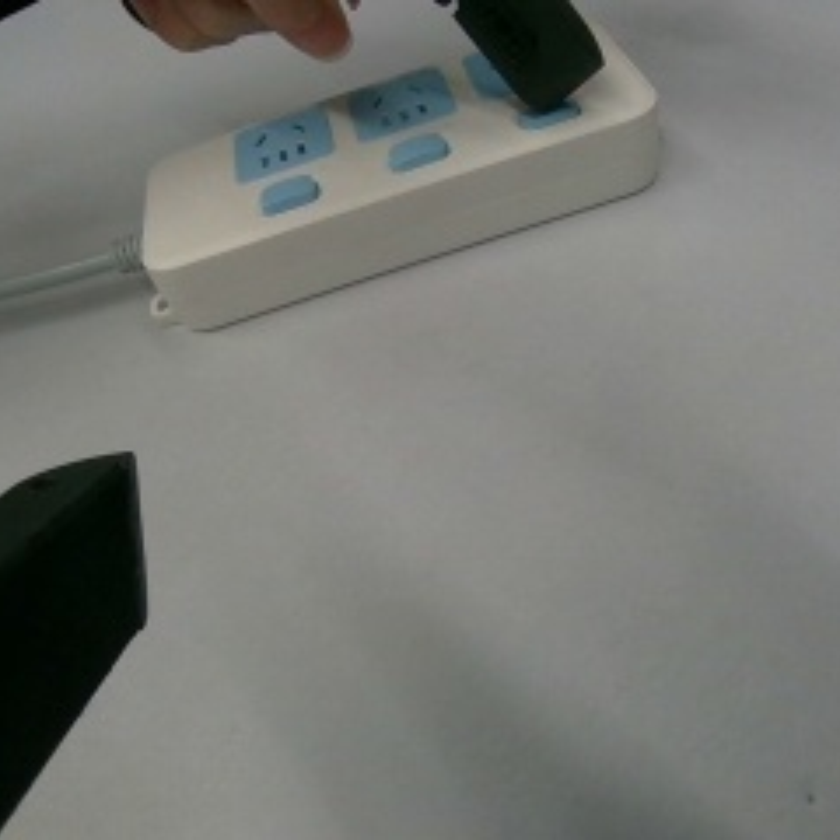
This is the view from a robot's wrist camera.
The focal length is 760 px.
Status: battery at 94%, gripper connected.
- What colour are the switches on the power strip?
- The switches are light blue.
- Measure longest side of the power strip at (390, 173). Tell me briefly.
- At its longest, the power strip at (390, 173) measures roughly 161 mm.
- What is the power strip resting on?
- The power strip is resting on a pale grey surface.
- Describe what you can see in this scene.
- A white power strip with light blue sockets and switches lies on a pale grey surface, with its cable running off to the left. A dark gripper finger is touching the strip near its right end, and another dark gripper finger is at the lower left. Part of a person's hand is visible at the top.
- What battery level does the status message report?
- The status message reports a battery level of 94%.
